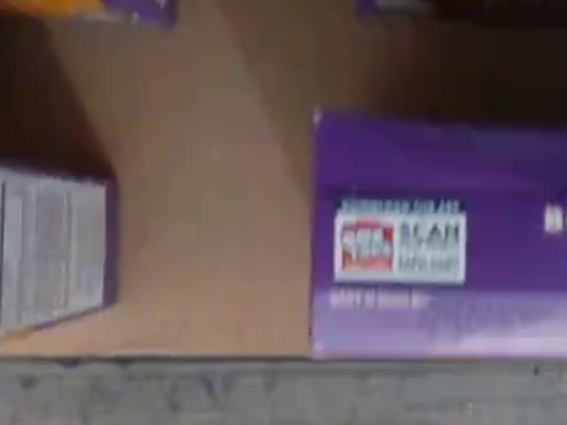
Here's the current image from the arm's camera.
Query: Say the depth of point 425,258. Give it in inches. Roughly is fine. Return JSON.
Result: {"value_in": 8}
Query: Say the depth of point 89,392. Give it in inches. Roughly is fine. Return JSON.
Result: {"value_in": 19}
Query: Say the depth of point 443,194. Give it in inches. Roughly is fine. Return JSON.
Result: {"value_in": 8}
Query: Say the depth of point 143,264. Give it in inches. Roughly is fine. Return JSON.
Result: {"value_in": 16}
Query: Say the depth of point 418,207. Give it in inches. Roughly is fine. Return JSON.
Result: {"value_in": 8}
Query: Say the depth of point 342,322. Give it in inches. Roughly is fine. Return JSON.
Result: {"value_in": 8}
